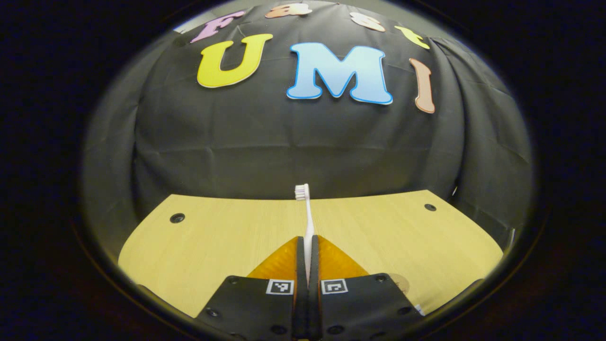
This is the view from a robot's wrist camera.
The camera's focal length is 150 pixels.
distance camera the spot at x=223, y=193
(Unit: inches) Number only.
21.1

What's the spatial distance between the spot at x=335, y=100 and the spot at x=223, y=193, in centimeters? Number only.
58.5

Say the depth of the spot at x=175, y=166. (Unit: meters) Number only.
0.484

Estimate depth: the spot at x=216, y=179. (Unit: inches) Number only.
20.4

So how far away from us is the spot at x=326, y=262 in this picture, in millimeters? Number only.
91

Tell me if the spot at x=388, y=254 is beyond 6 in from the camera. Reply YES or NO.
YES

